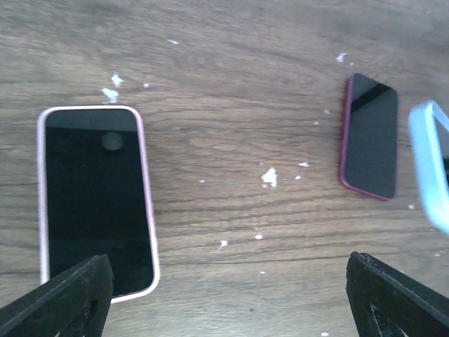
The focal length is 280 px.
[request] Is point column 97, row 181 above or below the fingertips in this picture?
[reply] above
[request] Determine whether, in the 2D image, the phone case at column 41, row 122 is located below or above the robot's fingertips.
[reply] above
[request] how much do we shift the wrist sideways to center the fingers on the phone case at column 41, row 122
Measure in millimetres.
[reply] left 143
